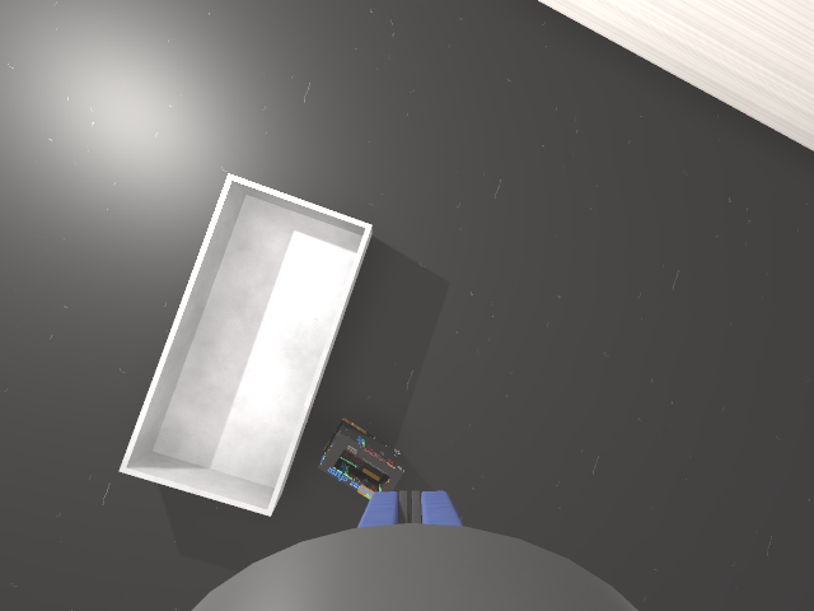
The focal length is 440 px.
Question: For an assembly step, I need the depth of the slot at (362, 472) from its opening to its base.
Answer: Approx. 3.2 cm

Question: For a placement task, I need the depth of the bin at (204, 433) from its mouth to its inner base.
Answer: Approx. 4.7 cm

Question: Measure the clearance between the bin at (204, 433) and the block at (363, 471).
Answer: Approx. 2.6 cm

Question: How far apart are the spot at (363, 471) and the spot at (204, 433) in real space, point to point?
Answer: Approx. 16.3 cm

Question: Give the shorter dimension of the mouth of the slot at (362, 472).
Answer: Approx. 1.8 cm

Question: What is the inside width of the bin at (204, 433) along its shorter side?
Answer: Approx. 12.8 cm

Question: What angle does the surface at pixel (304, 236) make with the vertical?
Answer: Approx. 90 degrees

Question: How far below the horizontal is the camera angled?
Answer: Approx. 85 degrees

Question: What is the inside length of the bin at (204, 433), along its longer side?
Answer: Approx. 27.1 cm

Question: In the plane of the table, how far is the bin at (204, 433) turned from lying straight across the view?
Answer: Approx. 71 degrees

